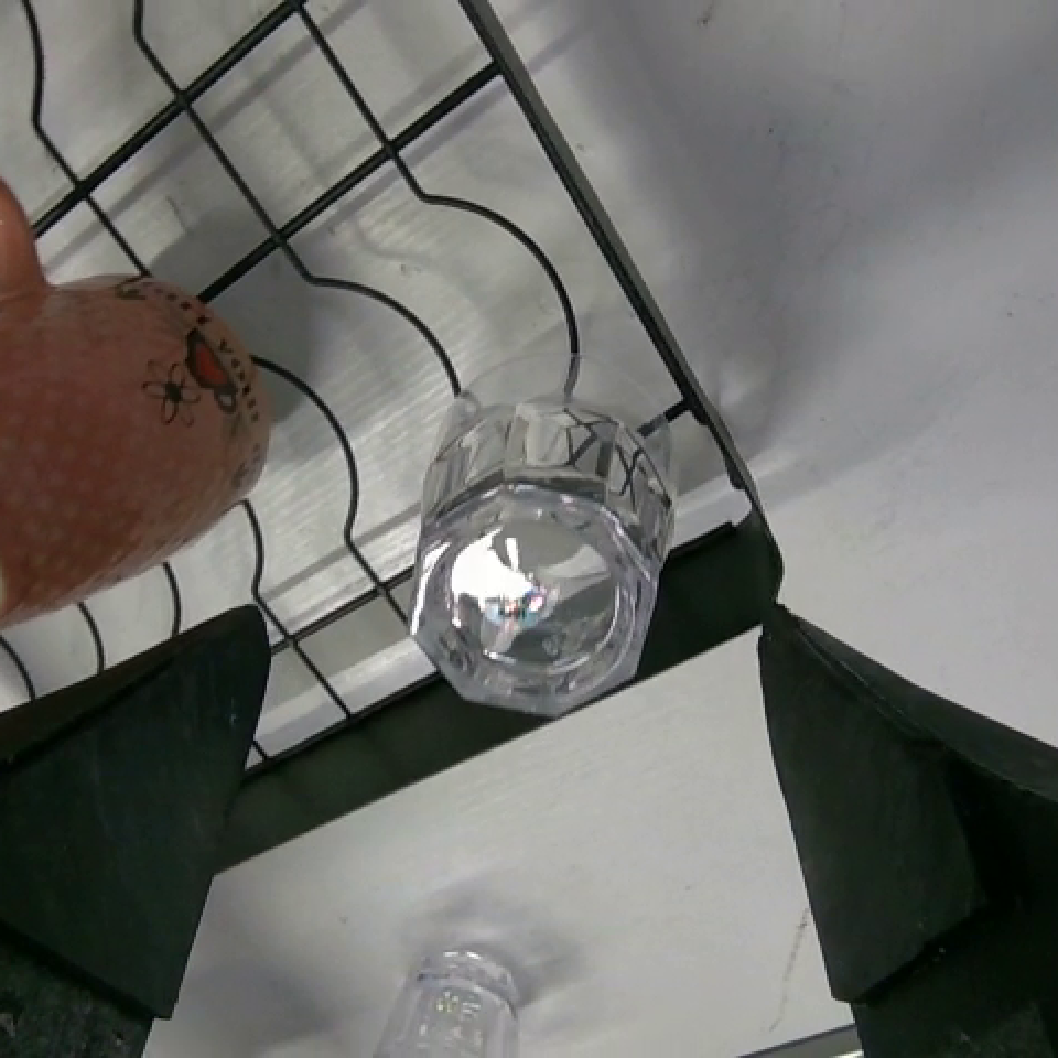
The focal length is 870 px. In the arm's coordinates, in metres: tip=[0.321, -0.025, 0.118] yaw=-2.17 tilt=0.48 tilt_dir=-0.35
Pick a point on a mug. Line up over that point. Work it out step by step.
Mug: at (40, 463)
Where the gripper would land: (523, 588)
Offset right in the image ≈ -0.087 m
Offset up in the image ≈ 0.025 m
Image right, in the arm's axes = (cos(yaw), sin(yaw)) = (cos(-2.17), sin(-2.17)) = (-0.564, -0.826)
Image up, in the arm's axes = (-sin(yaw), cos(yaw)) = (0.826, -0.564)
Move = offset right · image right + offset up · image up = -0.087 · (-0.564, -0.826) + 0.025 · (0.826, -0.564) = (0.070, 0.058) m
New position = tip + move = (0.321, -0.025) + (0.070, 0.058) = (0.391, 0.033) m
Length of the move = √(0.070² + 0.058²) = 0.091 m
Already lined up (within 0.02 m)? 0.091 ≥ 0.02, so no
